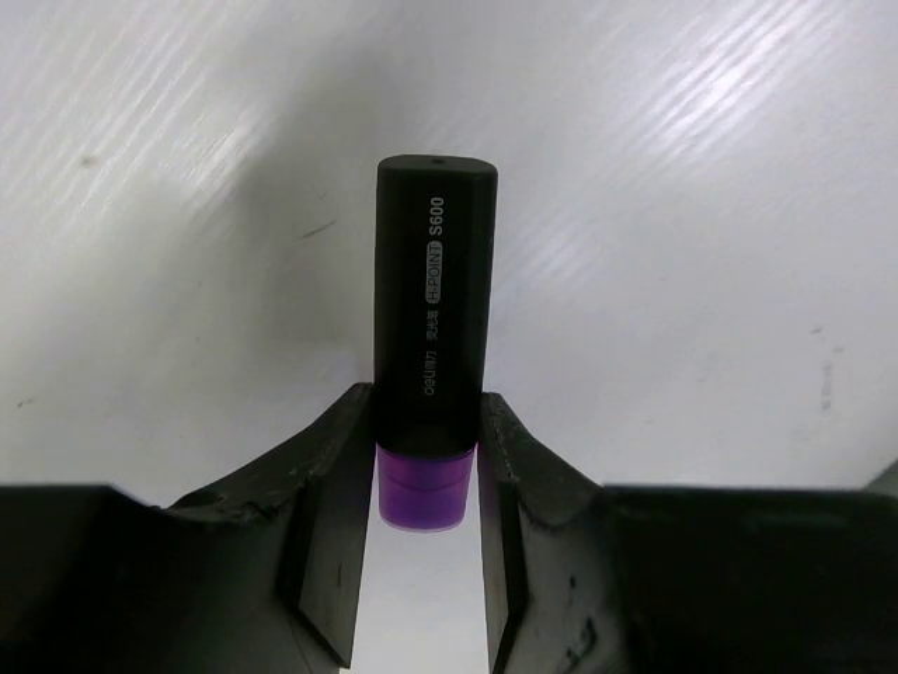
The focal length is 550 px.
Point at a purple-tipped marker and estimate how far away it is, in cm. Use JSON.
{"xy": [435, 200], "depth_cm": 11.0}
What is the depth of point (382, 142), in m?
0.15
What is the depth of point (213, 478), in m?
0.17
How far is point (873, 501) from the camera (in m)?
0.04
